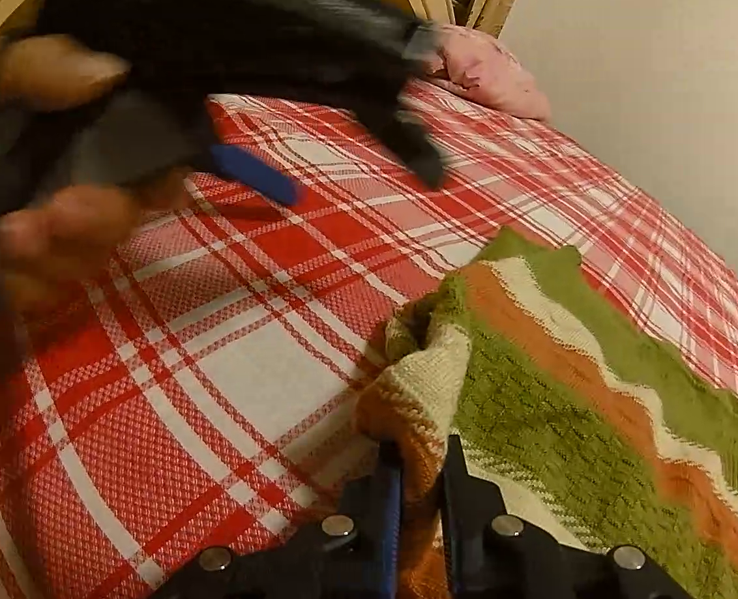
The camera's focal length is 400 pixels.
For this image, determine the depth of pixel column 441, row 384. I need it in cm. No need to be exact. 11 centimetres
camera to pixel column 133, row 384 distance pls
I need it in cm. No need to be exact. 13 centimetres
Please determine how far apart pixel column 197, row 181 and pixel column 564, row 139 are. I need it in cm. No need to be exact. 110 centimetres
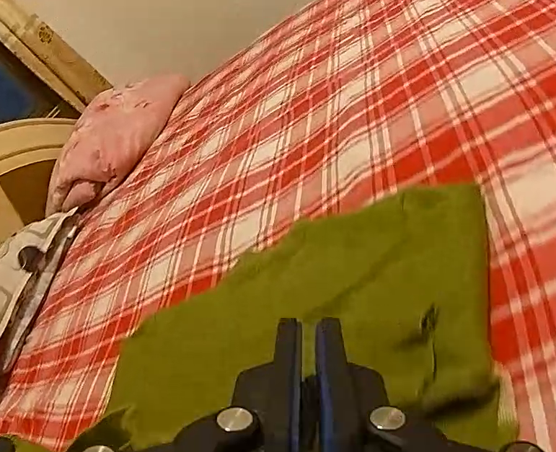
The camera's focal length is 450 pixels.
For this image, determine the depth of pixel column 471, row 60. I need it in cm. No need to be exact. 44 centimetres
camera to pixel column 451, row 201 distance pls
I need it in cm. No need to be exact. 31 centimetres
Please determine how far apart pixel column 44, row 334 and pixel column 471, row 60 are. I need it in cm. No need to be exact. 90 centimetres
